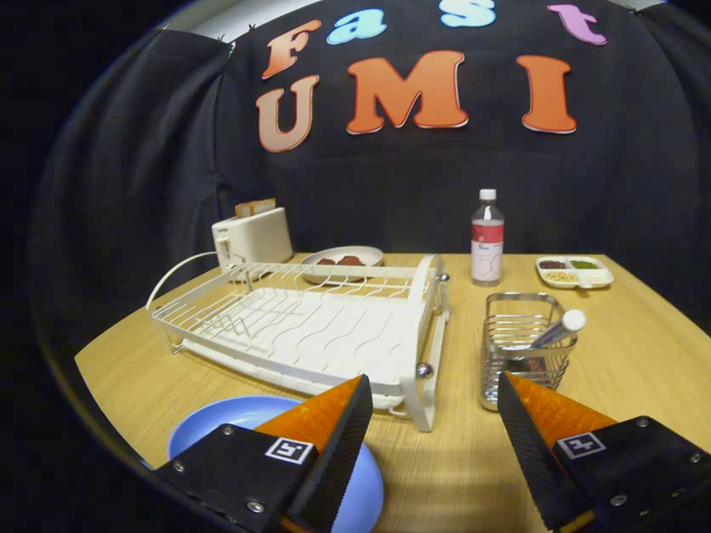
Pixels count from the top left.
Please tell me the depth of the bottle at 487,247 as seen from the camera. I need it in m. No need to be exact. Tell me briefly.
Answer: Close to 0.44 metres.
Please tell me the depth of the basket at 524,349 as seen from the camera. I need it in m. No need to be exact. Tell me briefly.
Answer: Close to 0.17 metres.
Please tell me the depth of the toaster at 253,237 as seen from the camera. I need it in m. No need to be exact. Tell me briefly.
Answer: Close to 0.64 metres.
Please tell me the depth of the dish rack at 303,328 as seen from the camera. I need it in m. No need to be exact. Tell me briefly.
Answer: Close to 0.41 metres.
Please tell me the depth of the plate at 235,422 as seen from the camera. I need it in m. No need to be exact. Tell me briefly.
Answer: Close to 0.23 metres.
Please tell me the depth of the table at 643,375 as seen from the camera. I need it in m. No need to be exact. Tell me briefly.
Answer: Close to 0.16 metres.
Please determine how far apart the toaster at 253,237 and the table at 643,375 are. I need it in m. No need to be exact. Tell me briefly.
Answer: Somewhere around 0.77 metres.
Depth difference? the spot at pixel 451,243 vs. the divided tray at 575,272. I need it in m. No need to be exact. Tell me briefly.
Answer: By about 0.34 metres.
